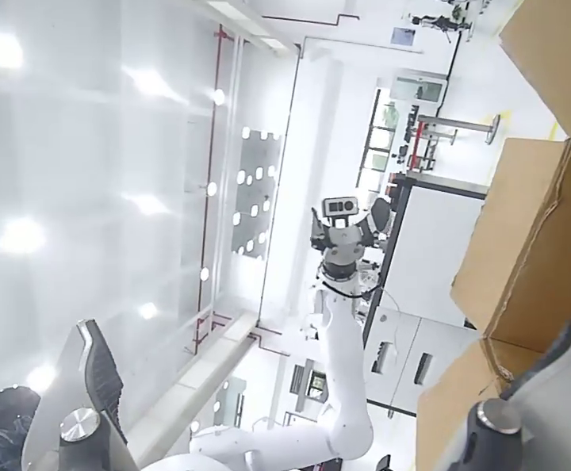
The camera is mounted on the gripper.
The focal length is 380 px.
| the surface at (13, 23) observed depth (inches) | 131 |
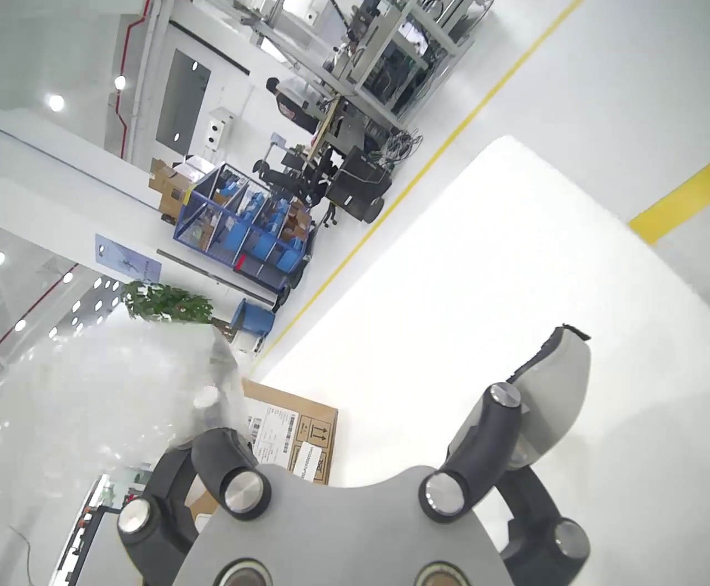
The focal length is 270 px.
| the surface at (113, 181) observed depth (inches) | 112 |
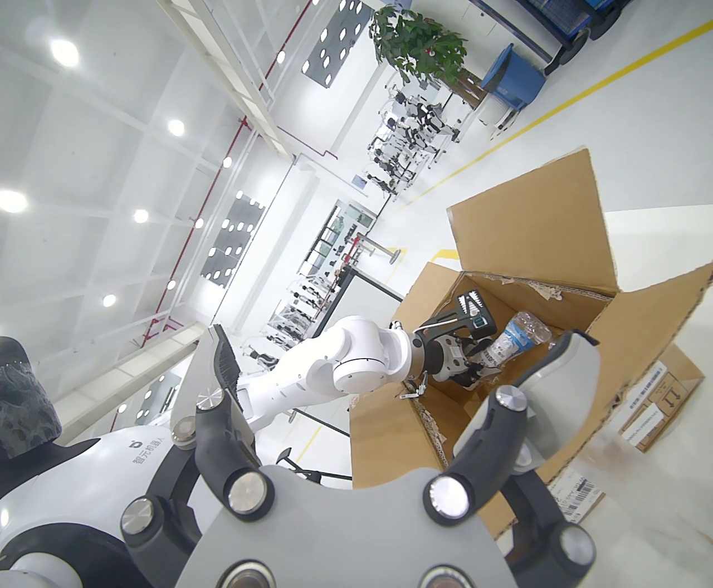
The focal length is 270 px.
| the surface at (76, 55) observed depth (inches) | 85 |
